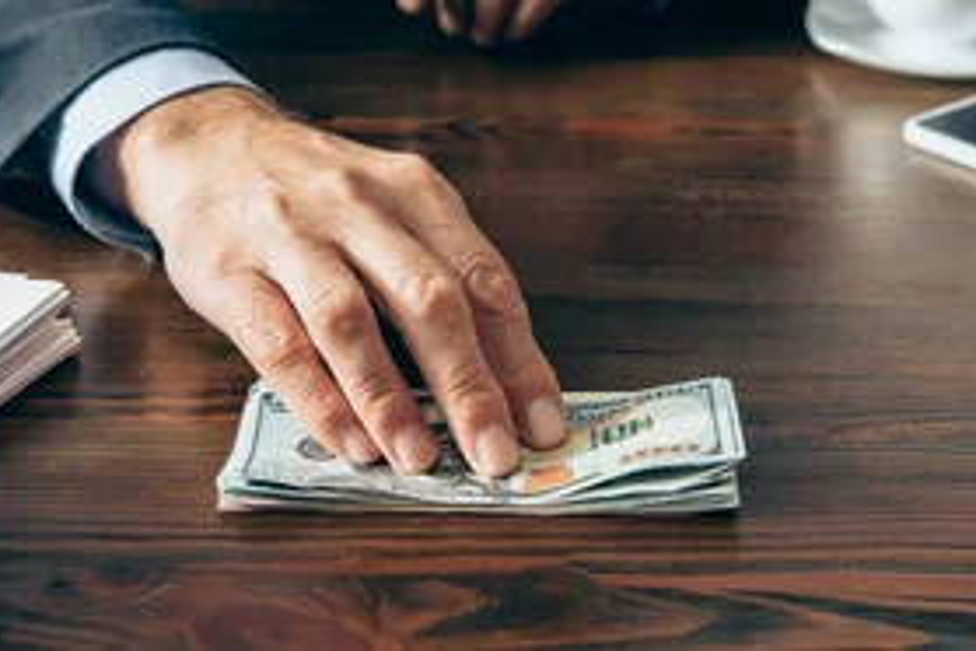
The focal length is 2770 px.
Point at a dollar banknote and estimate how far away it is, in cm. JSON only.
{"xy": [568, 477], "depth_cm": 80.1}
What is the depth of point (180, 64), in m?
1.032
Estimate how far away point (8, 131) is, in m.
1.036
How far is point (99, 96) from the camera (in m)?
1.030
